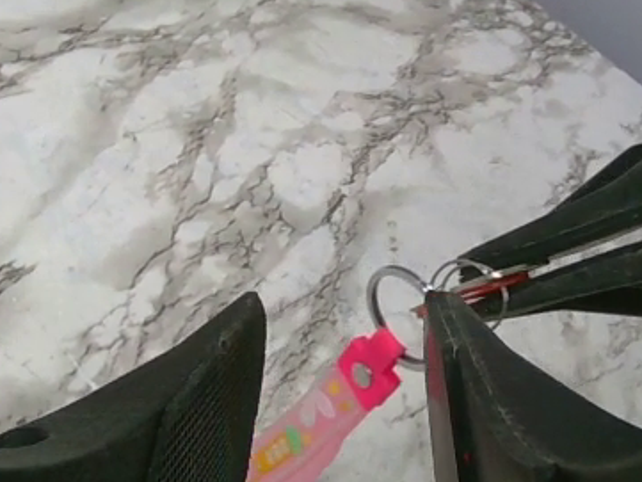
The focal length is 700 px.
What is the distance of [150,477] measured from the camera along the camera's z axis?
7.2cm

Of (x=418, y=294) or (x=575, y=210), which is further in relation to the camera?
(x=418, y=294)

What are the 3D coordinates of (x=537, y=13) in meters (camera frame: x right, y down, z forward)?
(0.217, -0.228, 0.675)

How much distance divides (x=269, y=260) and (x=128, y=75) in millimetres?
154

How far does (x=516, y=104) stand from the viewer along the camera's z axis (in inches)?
22.29

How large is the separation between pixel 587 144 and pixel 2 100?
0.43m

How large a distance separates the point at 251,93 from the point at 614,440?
16.71 inches

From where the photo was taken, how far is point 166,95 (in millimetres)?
443

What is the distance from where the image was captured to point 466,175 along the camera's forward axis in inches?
19.40

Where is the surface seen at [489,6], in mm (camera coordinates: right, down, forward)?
(161, -224, 648)

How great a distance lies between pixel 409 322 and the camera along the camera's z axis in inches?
15.75

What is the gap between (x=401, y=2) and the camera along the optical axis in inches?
23.57

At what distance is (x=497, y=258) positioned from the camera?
0.17m

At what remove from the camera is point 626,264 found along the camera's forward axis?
0.512 feet

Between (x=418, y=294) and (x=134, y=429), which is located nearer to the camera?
(x=134, y=429)

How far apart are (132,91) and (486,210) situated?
24.4 centimetres

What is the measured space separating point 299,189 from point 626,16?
1.465 ft

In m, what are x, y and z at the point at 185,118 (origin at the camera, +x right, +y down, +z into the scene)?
(-0.083, -0.076, 0.437)

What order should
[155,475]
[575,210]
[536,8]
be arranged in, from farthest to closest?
[536,8]
[575,210]
[155,475]

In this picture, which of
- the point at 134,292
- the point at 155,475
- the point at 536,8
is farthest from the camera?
the point at 536,8

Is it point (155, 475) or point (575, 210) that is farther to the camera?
point (575, 210)

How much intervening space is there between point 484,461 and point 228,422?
4.7cm

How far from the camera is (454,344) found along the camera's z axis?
0.356ft
